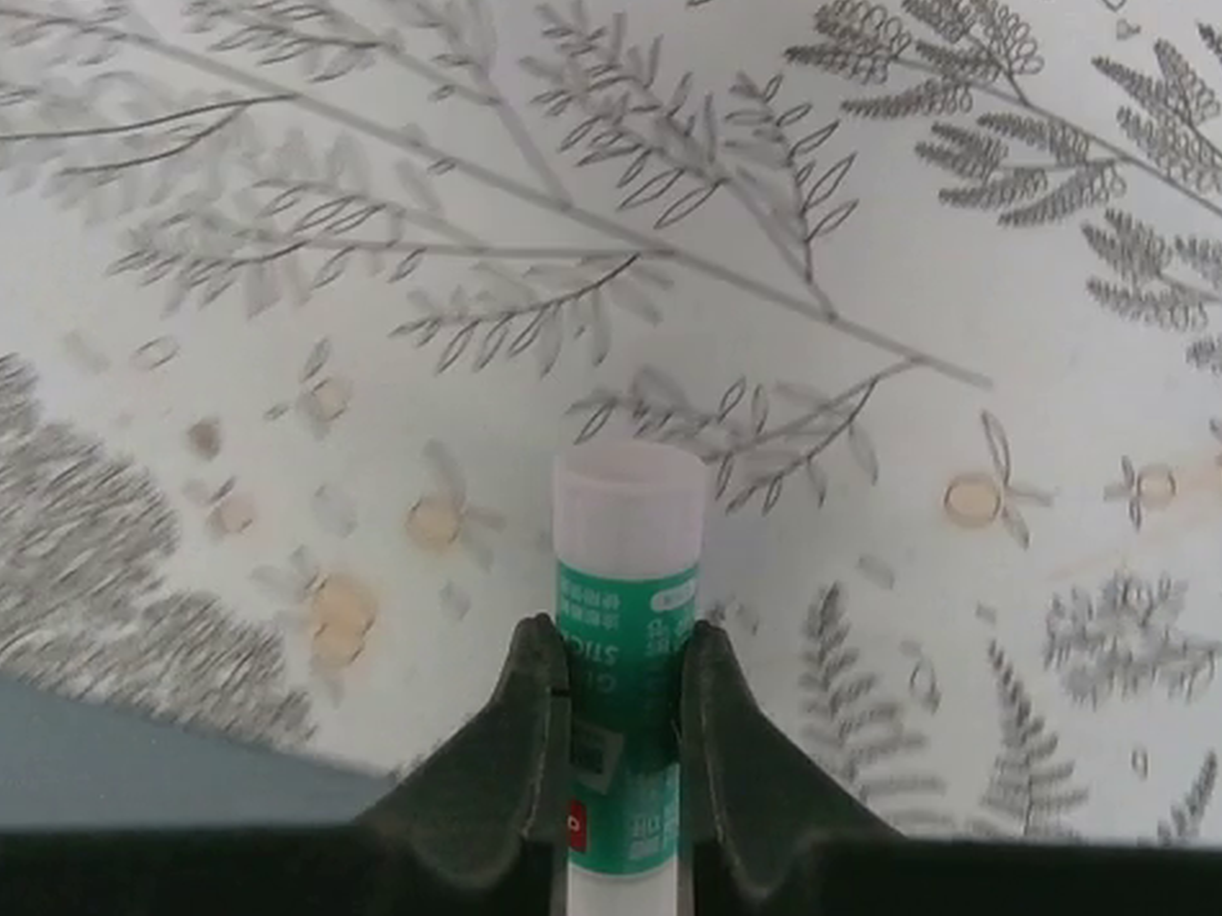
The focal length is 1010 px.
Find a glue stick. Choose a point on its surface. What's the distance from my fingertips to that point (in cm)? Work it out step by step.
Where the fingertips would meet: at (634, 648), depth ~ 14.9 cm
Glue stick: at (629, 500), depth ~ 12.6 cm
Forward = object depth - fingertip depth = 12.6 - 14.9 = -2.3 cm
Right of the fingertips ~ -0.1 cm
Down from the fingertips ~ -2.1 cm
Distance = sqrt(forward**2 + right**2 + down**2) = sqrt((-2.3)**2 + (-0.1)**2 + (-2.1)**2) = 3.1 cm
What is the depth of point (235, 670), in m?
0.186
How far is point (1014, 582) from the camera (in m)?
0.164
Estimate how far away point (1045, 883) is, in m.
0.033
